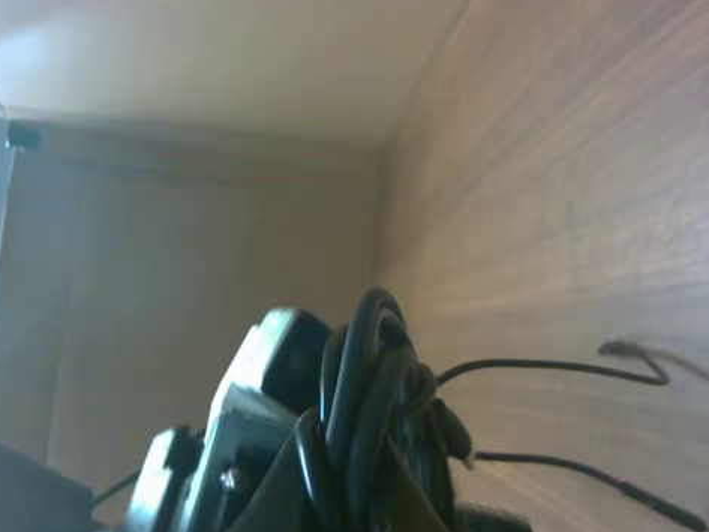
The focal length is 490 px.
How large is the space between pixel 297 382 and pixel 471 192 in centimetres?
39.0

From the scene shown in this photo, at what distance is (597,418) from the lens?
0.309 metres

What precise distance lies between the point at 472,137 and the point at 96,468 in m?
0.889

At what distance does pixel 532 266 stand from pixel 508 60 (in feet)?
0.699

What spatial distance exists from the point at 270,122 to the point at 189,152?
187mm

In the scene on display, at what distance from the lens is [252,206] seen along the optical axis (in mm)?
989

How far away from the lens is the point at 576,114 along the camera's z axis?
35.9cm

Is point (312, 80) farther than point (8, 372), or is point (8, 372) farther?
point (8, 372)

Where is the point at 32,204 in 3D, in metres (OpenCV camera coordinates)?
(-0.651, -0.124, 0.959)

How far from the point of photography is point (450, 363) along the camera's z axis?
555 mm

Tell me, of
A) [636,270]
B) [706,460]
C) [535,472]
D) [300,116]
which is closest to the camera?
[706,460]

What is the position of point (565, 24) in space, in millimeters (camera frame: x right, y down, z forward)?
(166, -190, 382)

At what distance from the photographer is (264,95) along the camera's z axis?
0.854m

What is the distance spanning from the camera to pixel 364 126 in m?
0.931

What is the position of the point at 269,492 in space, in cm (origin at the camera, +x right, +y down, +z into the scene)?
(-1.1, 3.0, 6.5)

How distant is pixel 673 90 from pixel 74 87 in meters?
0.953

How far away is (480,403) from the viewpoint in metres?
0.472

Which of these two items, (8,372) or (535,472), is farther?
(8,372)

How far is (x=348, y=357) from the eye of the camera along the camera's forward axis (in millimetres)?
91

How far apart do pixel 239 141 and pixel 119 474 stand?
0.692 metres

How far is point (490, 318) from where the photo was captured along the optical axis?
46.7 centimetres

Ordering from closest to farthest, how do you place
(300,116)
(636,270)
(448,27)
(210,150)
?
(636,270)
(448,27)
(300,116)
(210,150)

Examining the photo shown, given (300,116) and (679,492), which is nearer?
(679,492)
